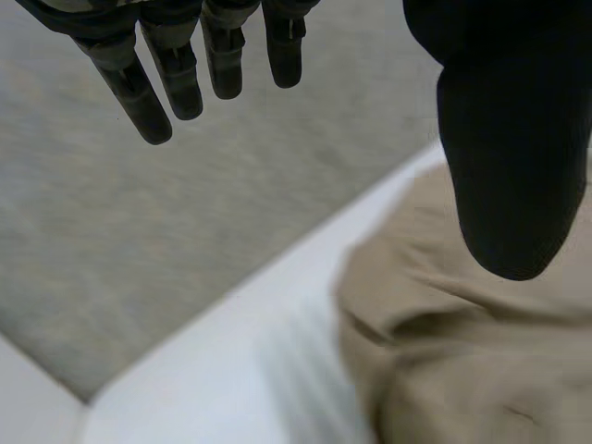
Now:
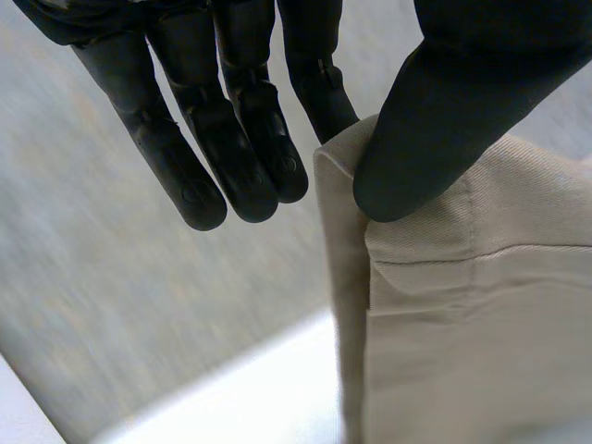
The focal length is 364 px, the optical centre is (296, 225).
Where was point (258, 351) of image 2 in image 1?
[233, 290]
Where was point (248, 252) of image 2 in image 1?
[210, 203]
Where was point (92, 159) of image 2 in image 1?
[38, 132]
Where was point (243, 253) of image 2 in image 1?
[206, 205]
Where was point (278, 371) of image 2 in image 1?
[254, 303]
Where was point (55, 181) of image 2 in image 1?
[4, 158]
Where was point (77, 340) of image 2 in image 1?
[62, 306]
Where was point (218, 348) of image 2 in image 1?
[196, 293]
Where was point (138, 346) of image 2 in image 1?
[121, 302]
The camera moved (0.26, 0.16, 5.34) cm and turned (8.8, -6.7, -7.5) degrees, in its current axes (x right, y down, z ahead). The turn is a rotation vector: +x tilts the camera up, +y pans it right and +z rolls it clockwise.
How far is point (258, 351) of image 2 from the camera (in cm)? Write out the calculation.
Same point in image 1: (233, 290)
Lens distortion: small
Without the rotation = (233, 290) rotated by (-8.8, 6.7, 7.5) degrees = (263, 342)
Parallax in y = 342 - 351 = -9 px, too small to triangulate
Depth by eye ≈ 60.1 cm
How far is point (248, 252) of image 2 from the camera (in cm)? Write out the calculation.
Same point in image 1: (210, 203)
Lens distortion: small
Without the rotation = (210, 203) rotated by (-8.8, 6.7, 7.5) degrees = (254, 251)
Parallax in x = 254 - 248 = 6 px, too small to triangulate
Depth by eye ≈ 58.0 cm
